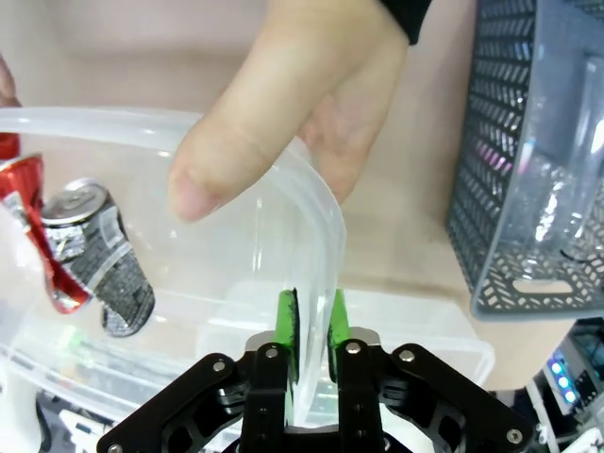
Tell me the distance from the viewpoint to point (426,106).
The camera is 289 mm from point (426,106).
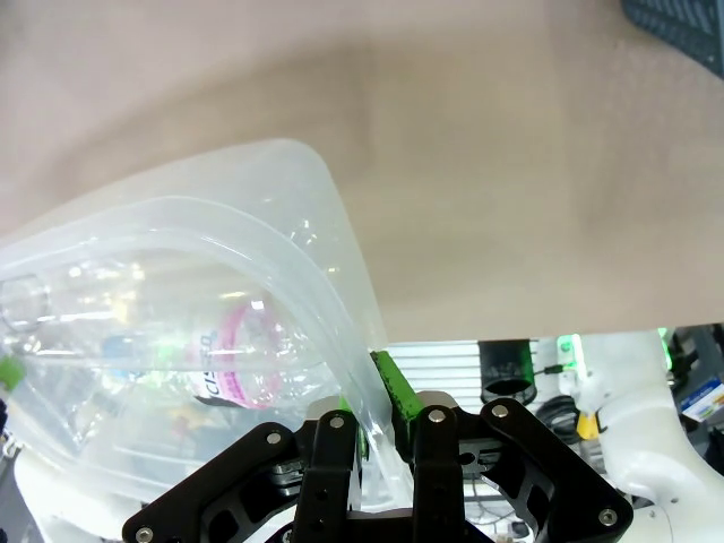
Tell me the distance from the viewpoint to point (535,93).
The camera is 232 mm from point (535,93).
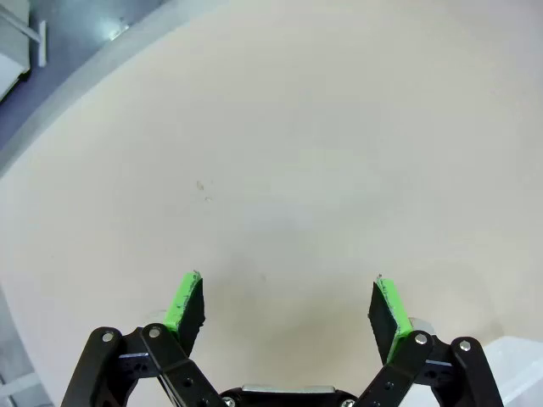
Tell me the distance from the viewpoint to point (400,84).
The camera is 239 mm from point (400,84).
